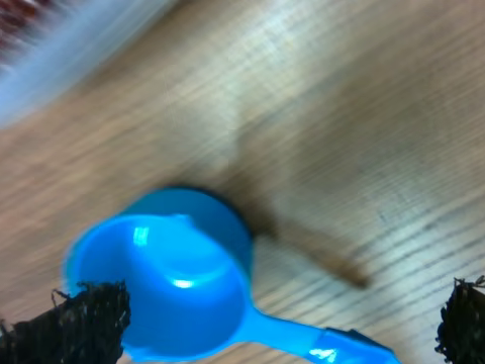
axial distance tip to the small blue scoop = 9 cm
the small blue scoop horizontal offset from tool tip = 7 cm to the left
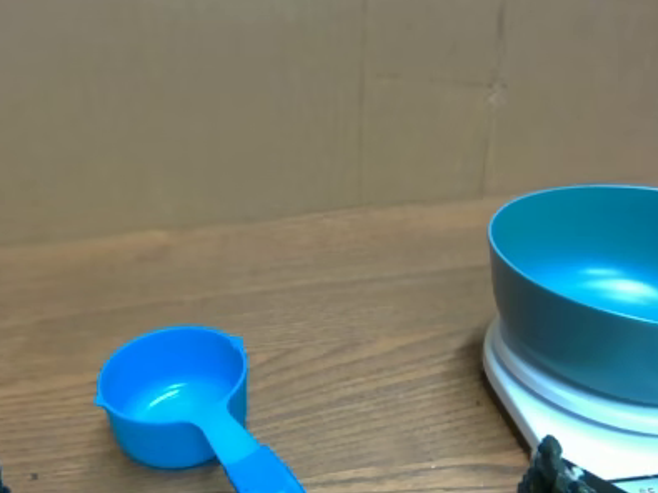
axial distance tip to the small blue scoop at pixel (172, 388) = 22 cm
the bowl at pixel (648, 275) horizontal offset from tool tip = 25 cm to the right
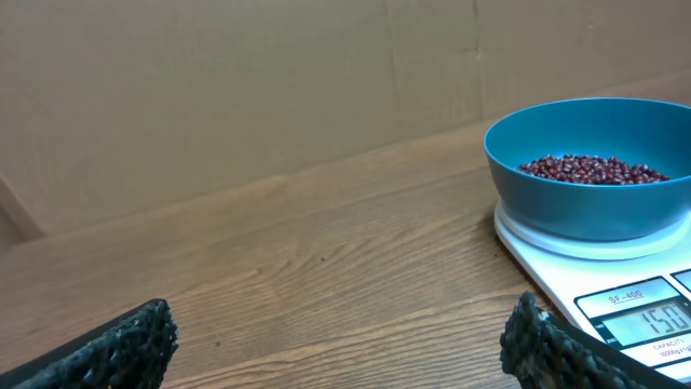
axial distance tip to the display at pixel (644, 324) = 10 cm
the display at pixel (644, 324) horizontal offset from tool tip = 19 cm to the right
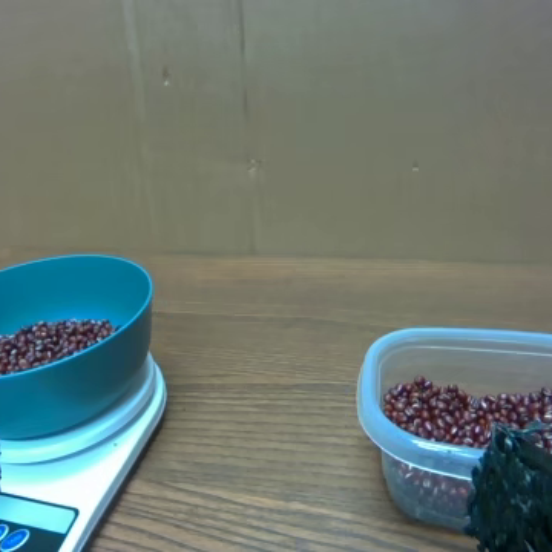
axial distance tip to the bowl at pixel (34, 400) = 15 cm
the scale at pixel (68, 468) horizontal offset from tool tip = 11 cm to the left
